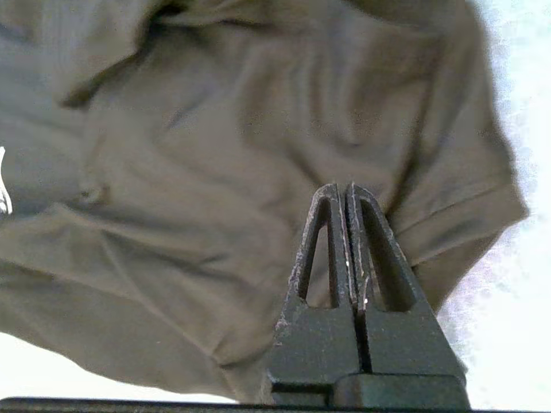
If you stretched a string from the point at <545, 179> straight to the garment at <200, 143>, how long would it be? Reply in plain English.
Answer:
They're about 0.170 m apart.
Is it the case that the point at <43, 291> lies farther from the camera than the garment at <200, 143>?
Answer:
yep
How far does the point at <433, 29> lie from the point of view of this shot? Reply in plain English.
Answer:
Depth: 0.155 m.
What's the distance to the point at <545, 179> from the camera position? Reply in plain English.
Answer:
About 0.156 m.
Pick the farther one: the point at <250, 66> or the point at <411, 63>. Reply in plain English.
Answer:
The point at <250, 66>, it's more distant.
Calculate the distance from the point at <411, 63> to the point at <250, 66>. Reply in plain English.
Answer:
Roughly 0.078 m.
